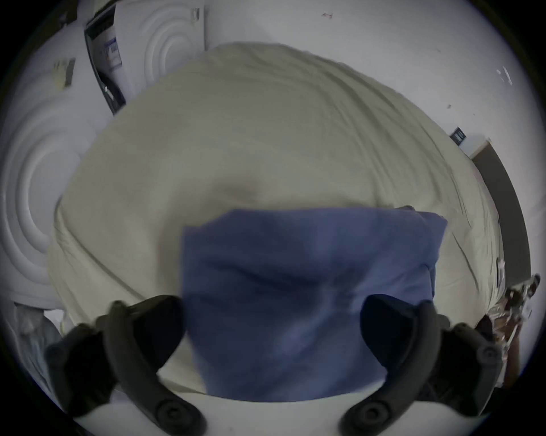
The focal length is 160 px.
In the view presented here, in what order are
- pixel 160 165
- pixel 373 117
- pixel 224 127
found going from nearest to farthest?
pixel 160 165 → pixel 224 127 → pixel 373 117

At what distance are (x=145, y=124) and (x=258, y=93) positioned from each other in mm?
206

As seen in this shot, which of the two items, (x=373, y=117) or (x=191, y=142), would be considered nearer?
(x=191, y=142)

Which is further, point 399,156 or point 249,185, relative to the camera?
point 399,156

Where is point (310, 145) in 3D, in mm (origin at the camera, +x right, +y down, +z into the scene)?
(50, -98, 198)

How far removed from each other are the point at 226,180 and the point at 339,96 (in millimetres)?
319

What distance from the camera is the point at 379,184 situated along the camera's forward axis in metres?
0.190

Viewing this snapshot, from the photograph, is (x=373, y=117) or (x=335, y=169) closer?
(x=335, y=169)

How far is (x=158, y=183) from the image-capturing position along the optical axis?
15.6 cm

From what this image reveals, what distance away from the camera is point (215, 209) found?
15.9cm

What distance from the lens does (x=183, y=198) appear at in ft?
0.515

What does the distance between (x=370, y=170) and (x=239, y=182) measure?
0.179m

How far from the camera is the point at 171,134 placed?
0.182 meters

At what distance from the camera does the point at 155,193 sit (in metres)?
0.152

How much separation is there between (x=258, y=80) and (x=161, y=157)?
10.04 inches

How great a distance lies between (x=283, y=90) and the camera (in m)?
0.245

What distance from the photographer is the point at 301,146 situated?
195mm

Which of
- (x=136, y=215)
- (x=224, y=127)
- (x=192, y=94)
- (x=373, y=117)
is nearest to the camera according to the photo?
(x=136, y=215)

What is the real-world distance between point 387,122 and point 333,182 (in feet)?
0.920

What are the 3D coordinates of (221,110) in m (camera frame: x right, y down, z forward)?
(-0.079, -0.169, 0.206)

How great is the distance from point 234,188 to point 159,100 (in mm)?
288

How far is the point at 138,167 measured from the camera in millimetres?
158

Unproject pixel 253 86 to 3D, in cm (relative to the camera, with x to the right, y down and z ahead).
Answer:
(-3.8, -25.7, 24.3)
